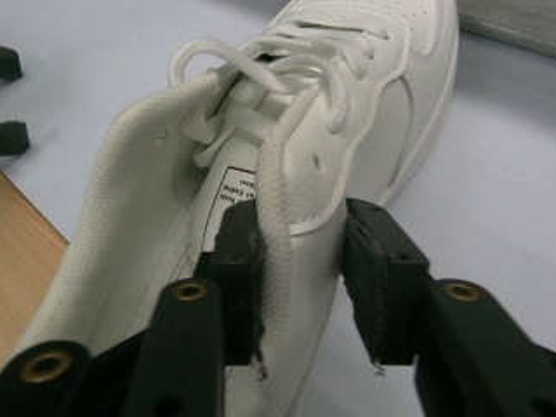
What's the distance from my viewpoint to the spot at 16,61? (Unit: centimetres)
Its depth is about 28.3 centimetres.
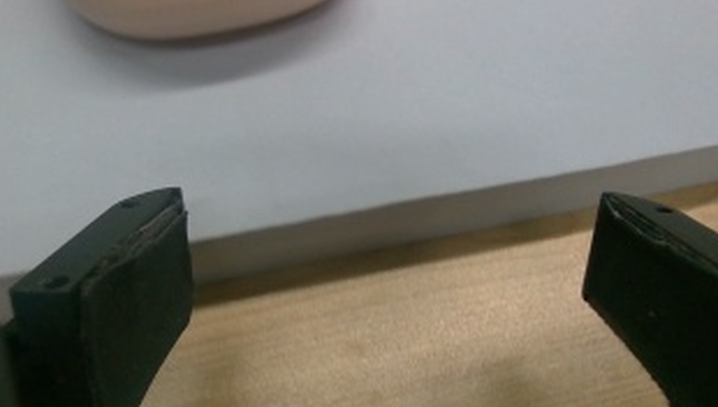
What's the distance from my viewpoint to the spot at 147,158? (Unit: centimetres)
Its depth is about 12.2 centimetres.
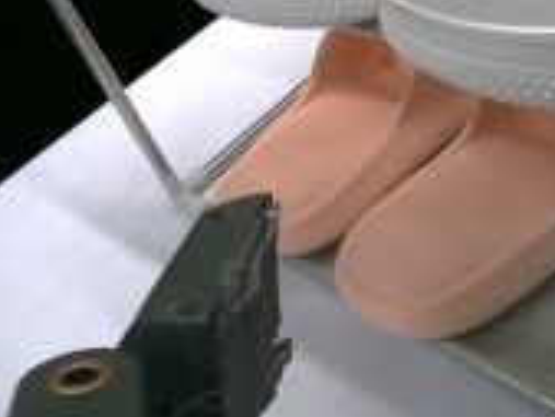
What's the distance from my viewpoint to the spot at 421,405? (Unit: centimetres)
Its depth is about 31.6 centimetres.
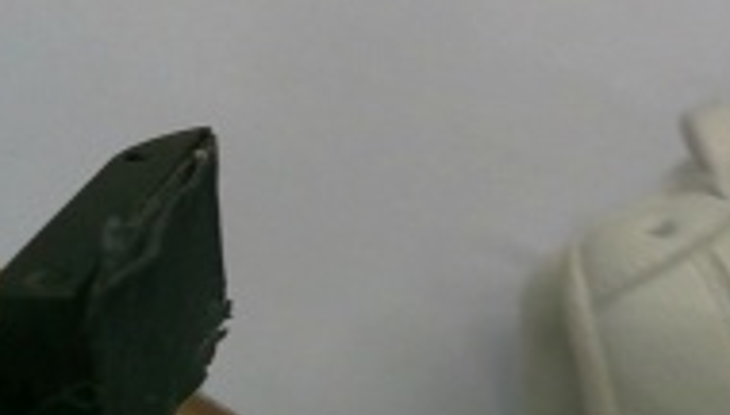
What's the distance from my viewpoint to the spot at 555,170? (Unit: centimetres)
Its depth is about 22.4 centimetres.
